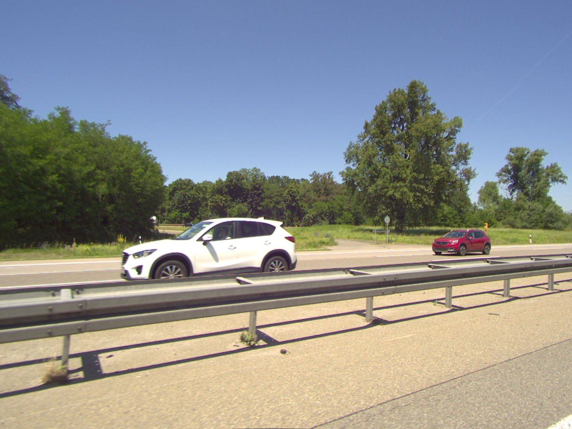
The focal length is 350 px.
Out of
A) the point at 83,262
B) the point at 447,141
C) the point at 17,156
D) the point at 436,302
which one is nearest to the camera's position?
the point at 436,302

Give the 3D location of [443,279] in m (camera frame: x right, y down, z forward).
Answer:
(2.60, 1.03, 5.89)

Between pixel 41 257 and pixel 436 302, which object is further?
pixel 41 257

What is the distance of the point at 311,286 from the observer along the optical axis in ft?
14.5

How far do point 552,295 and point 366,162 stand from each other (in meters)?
46.2

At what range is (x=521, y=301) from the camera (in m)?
6.88

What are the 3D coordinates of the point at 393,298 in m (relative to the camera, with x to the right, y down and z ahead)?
(2.07, 1.57, 6.86)

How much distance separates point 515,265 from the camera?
284 inches

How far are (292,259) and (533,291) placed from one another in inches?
215

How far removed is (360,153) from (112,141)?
115ft

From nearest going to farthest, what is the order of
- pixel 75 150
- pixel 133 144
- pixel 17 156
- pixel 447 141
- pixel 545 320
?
1. pixel 545 320
2. pixel 17 156
3. pixel 75 150
4. pixel 133 144
5. pixel 447 141

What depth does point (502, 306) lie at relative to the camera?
6226mm

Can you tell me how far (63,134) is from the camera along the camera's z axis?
36.4 m

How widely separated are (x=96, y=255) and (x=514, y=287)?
60.6 ft

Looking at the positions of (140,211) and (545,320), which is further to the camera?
(140,211)

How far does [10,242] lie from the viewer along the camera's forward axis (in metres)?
31.3

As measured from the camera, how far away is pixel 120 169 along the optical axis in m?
41.8

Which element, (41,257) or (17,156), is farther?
(17,156)

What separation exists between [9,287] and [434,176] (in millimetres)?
50055

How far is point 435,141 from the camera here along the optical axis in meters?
52.6

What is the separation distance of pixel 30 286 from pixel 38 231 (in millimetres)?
31819

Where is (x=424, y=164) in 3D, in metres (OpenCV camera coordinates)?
(19.47, -6.67, 50.08)

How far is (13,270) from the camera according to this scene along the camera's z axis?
11560 millimetres
